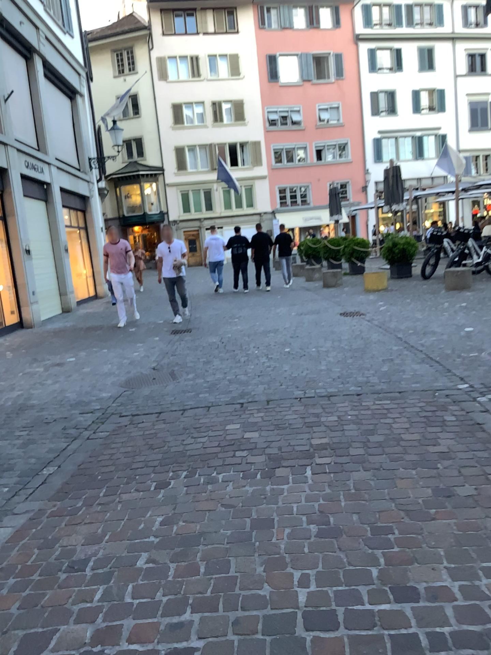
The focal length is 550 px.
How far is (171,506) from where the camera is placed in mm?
2693

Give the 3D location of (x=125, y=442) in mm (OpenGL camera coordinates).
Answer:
(-816, -838, -3754)

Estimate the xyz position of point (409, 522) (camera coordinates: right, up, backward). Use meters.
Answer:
(0.69, -0.85, -2.30)

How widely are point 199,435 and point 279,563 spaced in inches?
66.1

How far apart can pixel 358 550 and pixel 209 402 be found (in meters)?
2.45

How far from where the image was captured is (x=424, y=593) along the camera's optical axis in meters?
1.85

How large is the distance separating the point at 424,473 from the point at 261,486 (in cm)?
82

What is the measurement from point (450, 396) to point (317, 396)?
0.97 metres

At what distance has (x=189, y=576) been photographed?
6.88ft

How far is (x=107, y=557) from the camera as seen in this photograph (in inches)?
90.8

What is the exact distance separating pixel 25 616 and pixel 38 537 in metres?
0.61

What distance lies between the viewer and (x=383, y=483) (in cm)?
268

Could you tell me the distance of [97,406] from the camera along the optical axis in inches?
185

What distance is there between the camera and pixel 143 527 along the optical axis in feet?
8.28

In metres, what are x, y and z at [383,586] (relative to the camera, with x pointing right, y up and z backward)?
(0.48, -0.92, -1.90)

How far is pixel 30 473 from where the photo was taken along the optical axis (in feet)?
11.2

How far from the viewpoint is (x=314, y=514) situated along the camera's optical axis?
96.3 inches
